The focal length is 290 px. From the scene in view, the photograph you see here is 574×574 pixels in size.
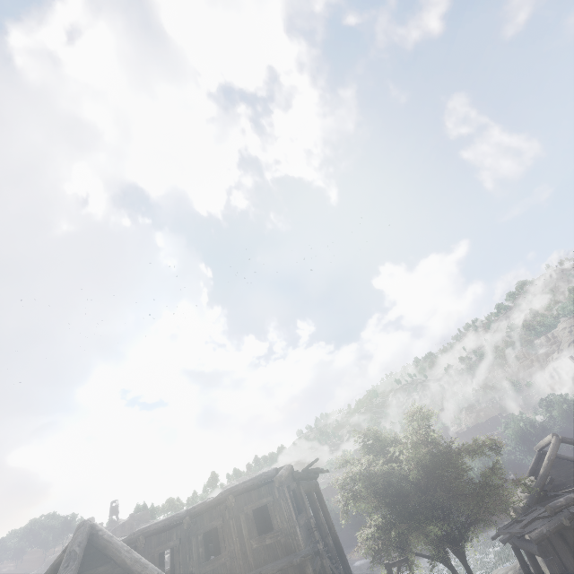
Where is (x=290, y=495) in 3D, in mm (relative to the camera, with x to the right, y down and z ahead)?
(138, 9156, 12602)

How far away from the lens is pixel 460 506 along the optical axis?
20.2m

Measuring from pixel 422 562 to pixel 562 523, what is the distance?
39.0 m

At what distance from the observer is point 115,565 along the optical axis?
8344 millimetres

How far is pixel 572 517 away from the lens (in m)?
14.5

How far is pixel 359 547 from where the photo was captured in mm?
22297

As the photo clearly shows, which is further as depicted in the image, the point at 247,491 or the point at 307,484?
the point at 307,484

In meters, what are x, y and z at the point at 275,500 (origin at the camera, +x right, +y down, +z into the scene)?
(-0.47, 8.98, 12.05)

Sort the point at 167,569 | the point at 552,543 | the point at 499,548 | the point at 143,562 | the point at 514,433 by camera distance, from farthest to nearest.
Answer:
1. the point at 167,569
2. the point at 514,433
3. the point at 499,548
4. the point at 552,543
5. the point at 143,562

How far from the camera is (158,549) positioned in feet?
40.3

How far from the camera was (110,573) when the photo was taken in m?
8.27

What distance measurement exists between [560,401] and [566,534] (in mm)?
53672

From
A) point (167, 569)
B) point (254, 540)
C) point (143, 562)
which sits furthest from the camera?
point (167, 569)

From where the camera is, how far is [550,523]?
48.0 ft

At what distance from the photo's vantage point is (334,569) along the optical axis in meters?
13.0

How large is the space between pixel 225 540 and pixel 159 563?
10.0 feet

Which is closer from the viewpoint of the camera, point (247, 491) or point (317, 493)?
point (247, 491)

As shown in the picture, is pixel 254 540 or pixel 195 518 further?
pixel 195 518

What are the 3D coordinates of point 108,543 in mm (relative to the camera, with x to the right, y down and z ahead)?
(-5326, 7660, 8586)

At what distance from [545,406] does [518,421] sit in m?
7.81

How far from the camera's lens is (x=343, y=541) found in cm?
5912

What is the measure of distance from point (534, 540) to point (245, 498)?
1480 cm

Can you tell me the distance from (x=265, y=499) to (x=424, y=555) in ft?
56.6
